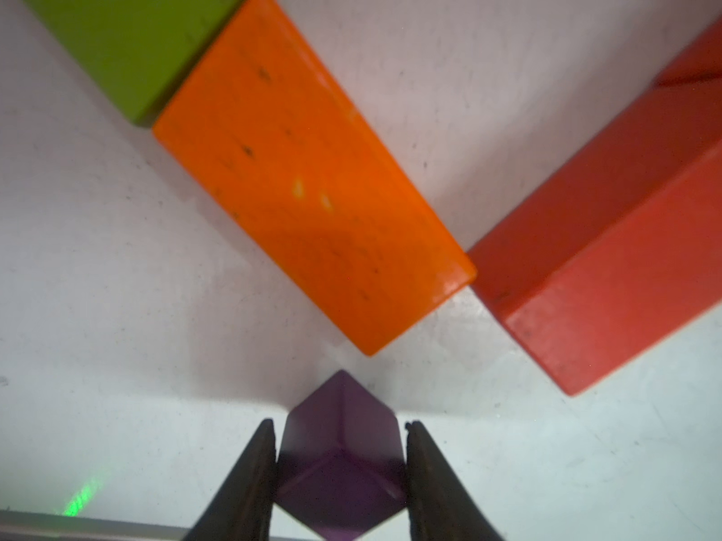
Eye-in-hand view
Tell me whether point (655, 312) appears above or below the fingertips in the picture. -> Point (655, 312) appears above the fingertips in the picture.
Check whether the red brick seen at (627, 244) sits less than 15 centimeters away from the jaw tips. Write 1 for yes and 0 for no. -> 1
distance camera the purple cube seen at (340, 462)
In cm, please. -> 8 centimeters.
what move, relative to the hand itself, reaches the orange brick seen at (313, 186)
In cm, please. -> 0 centimeters left, 8 centimeters up and 1 centimeter back.
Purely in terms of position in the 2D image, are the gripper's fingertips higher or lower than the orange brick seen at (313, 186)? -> The gripper's fingertips are lower in the 2D image.
